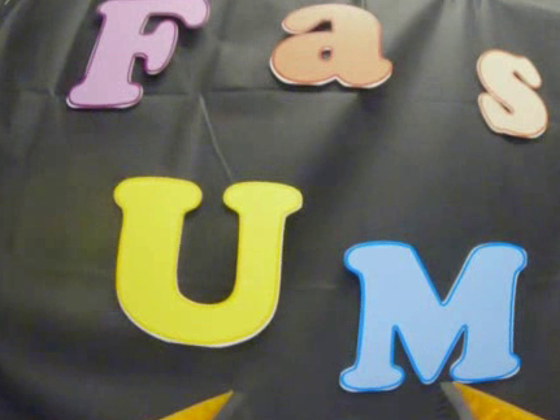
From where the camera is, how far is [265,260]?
0.72m

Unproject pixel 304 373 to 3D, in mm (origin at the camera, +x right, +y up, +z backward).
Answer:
(36, -329, -684)

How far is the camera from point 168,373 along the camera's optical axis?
0.67 m

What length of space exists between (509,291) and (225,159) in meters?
0.63

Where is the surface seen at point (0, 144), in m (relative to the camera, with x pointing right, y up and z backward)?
(-0.632, 0.158, -0.768)

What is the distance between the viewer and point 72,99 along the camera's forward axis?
2.696 feet

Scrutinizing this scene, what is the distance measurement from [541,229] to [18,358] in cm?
109.5

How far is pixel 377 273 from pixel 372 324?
10.5 cm

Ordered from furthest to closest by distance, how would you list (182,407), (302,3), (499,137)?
1. (302,3)
2. (499,137)
3. (182,407)

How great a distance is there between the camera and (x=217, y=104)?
820mm

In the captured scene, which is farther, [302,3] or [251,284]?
[302,3]

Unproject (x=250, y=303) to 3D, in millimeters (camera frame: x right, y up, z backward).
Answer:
(-54, -183, -701)

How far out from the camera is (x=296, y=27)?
0.85 meters

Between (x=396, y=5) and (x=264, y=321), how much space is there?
33.54 inches

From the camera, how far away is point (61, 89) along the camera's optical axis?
0.83 metres

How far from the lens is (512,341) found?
67.8 cm

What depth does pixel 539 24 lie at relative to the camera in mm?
871

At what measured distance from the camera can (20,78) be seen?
0.83 m

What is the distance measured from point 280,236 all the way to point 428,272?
11.11 inches

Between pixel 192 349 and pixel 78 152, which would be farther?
pixel 78 152

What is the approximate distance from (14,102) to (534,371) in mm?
1314

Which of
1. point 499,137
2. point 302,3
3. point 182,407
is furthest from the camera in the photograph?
point 302,3

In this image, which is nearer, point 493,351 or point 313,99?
point 493,351
